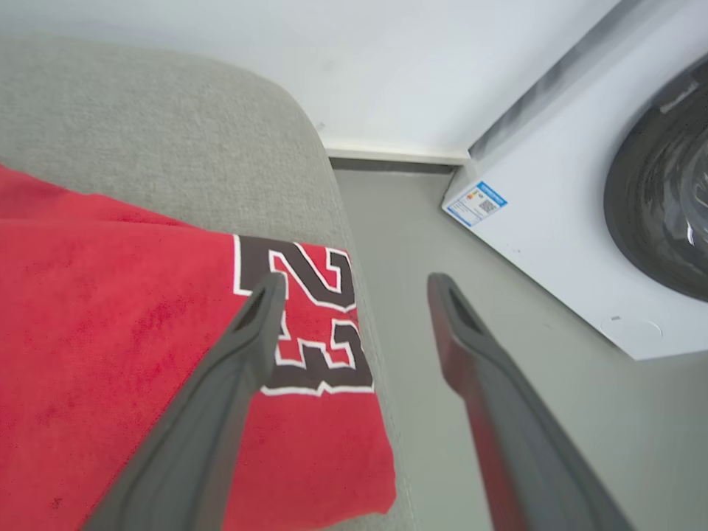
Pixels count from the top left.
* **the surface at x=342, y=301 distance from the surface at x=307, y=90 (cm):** 40.7
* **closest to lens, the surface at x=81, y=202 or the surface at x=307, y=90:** surface at x=81, y=202
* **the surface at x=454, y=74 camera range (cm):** 54.6
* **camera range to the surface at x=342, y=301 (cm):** 20.9
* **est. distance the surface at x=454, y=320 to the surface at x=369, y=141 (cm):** 60.4
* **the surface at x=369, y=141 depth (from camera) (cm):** 64.3
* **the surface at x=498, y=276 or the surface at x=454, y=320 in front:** surface at x=454, y=320
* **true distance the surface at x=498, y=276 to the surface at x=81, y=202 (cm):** 72.2
